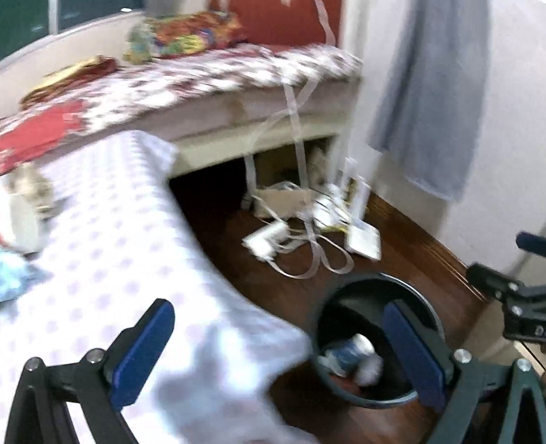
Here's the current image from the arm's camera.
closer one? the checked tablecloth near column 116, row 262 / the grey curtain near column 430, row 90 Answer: The checked tablecloth is closest.
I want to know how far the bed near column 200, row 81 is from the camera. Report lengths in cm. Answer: I'd say 51 centimeters.
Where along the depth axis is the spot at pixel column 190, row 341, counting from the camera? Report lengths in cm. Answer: That's 15 centimeters.
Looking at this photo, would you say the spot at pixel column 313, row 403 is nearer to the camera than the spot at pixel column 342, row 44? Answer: yes
